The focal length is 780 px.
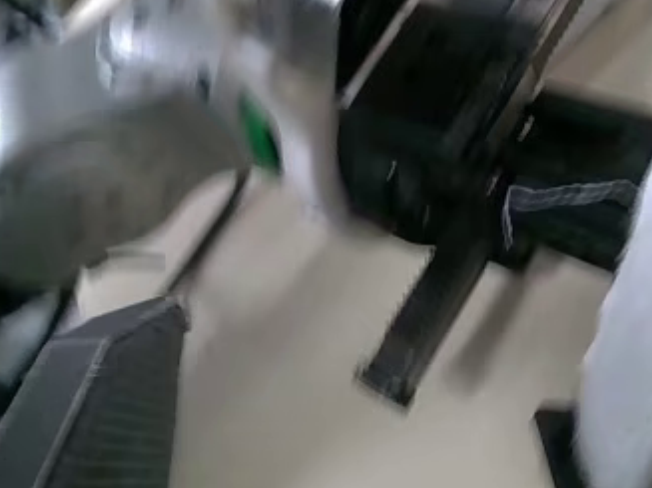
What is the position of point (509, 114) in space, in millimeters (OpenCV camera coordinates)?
(34, -24, 145)

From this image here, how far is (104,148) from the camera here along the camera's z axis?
7.97 inches

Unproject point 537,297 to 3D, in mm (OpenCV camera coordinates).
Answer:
(54, 14, 197)

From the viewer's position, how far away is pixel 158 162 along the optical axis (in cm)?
21.0

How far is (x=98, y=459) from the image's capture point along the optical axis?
73 millimetres

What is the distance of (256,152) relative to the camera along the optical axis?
19.3 centimetres

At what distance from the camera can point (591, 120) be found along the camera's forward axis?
146mm

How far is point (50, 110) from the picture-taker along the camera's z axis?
20.2 centimetres

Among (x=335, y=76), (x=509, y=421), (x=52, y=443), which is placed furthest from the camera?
(x=509, y=421)

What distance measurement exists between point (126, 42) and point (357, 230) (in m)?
0.08

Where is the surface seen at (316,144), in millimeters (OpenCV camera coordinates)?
(-2, -20, 158)

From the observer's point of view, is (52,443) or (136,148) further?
(136,148)

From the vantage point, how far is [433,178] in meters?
0.15

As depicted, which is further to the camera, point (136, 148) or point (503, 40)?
point (136, 148)

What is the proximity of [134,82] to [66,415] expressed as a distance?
0.454 feet

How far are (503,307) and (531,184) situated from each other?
0.06 meters

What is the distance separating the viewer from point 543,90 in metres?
0.15

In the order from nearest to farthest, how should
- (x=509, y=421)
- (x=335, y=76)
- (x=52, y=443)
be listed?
(x=52, y=443)
(x=335, y=76)
(x=509, y=421)

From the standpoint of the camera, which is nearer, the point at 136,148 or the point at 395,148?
the point at 395,148

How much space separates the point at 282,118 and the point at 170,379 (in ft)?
0.23

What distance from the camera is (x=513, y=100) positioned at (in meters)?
0.14

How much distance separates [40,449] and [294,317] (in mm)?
192
